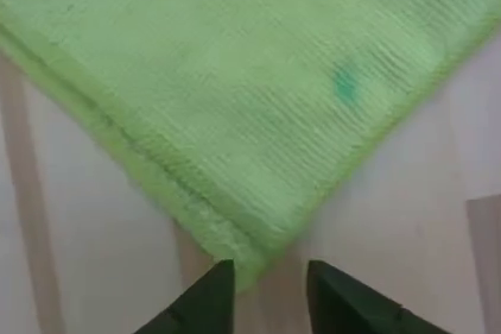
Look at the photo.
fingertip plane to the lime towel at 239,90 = 1.9 cm
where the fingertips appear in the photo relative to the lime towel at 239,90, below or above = below
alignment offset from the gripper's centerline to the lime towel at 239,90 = left: 0.9 cm; up: 4.8 cm
